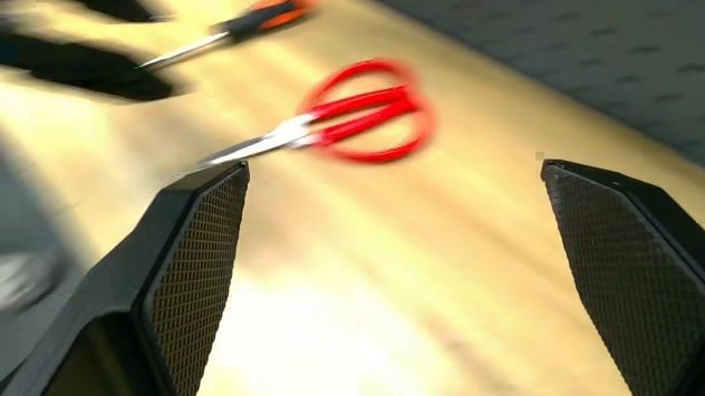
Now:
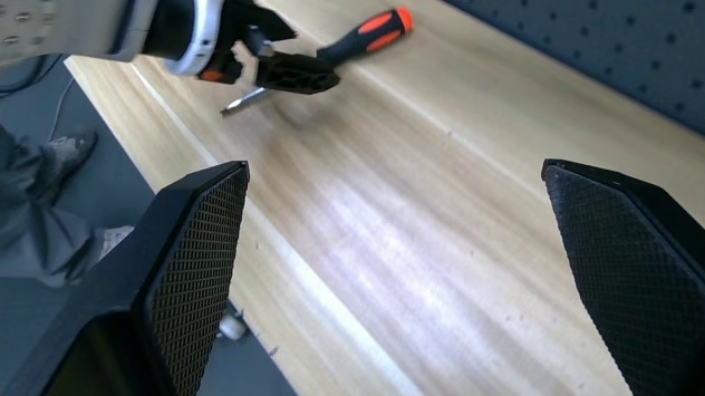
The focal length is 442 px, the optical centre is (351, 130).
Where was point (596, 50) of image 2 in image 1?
[476, 23]
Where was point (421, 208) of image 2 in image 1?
[310, 164]
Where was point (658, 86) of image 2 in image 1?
[529, 53]
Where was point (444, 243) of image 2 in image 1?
[331, 196]
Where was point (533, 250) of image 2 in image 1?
[417, 198]
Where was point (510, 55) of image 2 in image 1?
[403, 34]
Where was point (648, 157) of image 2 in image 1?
[523, 116]
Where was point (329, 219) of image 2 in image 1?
hidden
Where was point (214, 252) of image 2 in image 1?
on the gripper
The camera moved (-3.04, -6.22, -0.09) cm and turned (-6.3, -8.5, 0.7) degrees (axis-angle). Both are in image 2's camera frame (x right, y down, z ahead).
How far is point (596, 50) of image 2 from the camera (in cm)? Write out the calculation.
In image 1: (476, 23)
Lens distortion: small
With the camera's turn undone = (476, 23) rotated by (6.3, 8.5, -0.7) degrees = (555, -40)
Parallax in y = -40 − 50 = -90 px
Pixels from centre = -40 − 130 = -170 px
Depth = (focal length × move down − pixels from centre × move ahead) ÷ parallax = (442 × (-6.22) − (-170) × (-0.09)) ÷ (-90) = (-2749.24 − 15.3) ÷ (-90) = -2764.54 ÷ (-90) = 30.7 cm
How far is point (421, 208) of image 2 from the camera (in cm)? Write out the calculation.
In image 1: (310, 164)
Lens distortion: small
With the camera's turn undone = (310, 164) rotated by (6.3, 8.5, -0.7) degrees = (376, 115)
Parallax in y = 115 − 208 = -93 px
Pixels from centre = 115 − 130 = -15 px
Depth = (focal length × move down − pixels from centre × move ahead) ÷ parallax = (442 × (-6.22) − (-15) × (-0.09)) ÷ (-93) = (-2749.24 − 1.35) ÷ (-93) = -2750.59 ÷ (-93) = 29.6 cm
